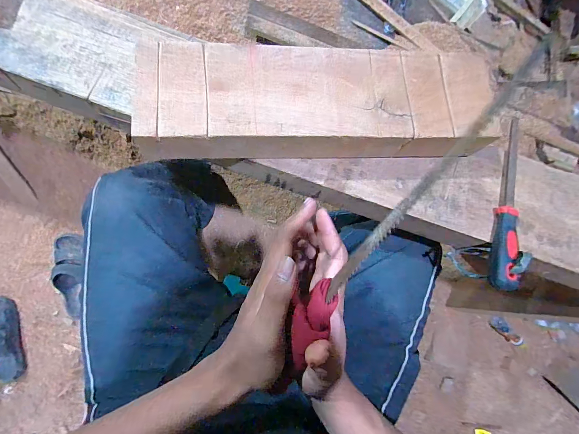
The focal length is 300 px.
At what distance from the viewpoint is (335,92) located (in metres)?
0.34

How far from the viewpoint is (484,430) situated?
1027 mm

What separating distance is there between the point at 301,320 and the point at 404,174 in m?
0.26

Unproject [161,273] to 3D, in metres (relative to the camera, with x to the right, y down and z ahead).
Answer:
(-0.191, 0.084, 0.443)

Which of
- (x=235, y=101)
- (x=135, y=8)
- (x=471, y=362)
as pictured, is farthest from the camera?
(x=471, y=362)

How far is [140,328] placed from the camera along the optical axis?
419 mm

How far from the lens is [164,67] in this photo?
324 mm

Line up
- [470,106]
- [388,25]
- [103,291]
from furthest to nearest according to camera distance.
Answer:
[388,25] > [103,291] > [470,106]

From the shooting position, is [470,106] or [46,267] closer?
[470,106]

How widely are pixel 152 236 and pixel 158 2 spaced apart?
2.125 feet

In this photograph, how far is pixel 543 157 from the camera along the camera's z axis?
1.09m

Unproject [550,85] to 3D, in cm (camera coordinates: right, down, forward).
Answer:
(96.6, -48.6, 109.8)

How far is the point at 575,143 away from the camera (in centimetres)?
120.0

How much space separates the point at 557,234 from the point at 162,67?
0.54m

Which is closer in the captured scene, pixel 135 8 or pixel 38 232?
pixel 135 8

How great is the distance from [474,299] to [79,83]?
1.12 m

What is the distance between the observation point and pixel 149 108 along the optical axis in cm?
31.2

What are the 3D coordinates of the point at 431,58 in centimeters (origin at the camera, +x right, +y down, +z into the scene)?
(17.5, -19.5, 36.5)

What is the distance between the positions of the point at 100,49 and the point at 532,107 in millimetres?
1368

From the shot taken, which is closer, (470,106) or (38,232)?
(470,106)

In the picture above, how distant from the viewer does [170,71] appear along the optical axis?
32.3 cm

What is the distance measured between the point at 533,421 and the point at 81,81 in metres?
1.66

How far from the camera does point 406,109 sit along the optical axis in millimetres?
351
